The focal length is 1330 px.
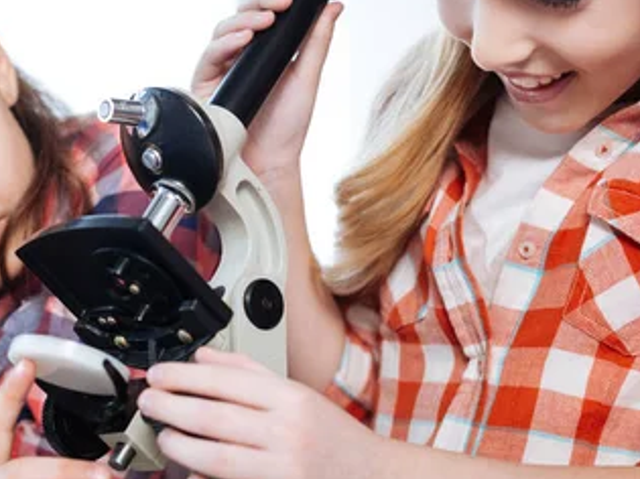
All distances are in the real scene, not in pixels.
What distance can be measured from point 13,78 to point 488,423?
0.60m

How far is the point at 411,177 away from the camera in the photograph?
1238 millimetres

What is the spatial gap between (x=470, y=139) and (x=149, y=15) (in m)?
1.89

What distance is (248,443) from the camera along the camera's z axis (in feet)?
2.66

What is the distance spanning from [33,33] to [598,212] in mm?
1815

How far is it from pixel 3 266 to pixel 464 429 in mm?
465

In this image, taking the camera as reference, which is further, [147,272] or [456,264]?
[456,264]

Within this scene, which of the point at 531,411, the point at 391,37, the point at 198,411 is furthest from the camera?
the point at 391,37

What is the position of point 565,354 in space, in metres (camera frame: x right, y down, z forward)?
(0.20, 0.09, 1.09)

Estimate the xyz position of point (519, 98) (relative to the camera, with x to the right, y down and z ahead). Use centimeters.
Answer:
(16, -11, 109)

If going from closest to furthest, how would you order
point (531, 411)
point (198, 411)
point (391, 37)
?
point (198, 411), point (531, 411), point (391, 37)

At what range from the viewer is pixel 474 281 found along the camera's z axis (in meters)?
1.17

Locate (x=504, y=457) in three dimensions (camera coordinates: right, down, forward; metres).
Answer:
(0.15, 0.18, 1.10)

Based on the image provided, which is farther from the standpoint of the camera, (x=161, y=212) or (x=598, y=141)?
(x=598, y=141)

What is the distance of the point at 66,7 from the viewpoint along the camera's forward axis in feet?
9.13

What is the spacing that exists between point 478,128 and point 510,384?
275 mm

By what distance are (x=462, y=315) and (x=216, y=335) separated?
0.33m

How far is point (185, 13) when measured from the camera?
3141 mm

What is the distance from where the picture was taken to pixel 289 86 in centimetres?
122

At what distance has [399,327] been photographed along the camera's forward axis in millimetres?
1242

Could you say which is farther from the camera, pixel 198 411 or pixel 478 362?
pixel 478 362

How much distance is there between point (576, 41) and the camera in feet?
3.22

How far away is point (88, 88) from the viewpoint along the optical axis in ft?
9.09
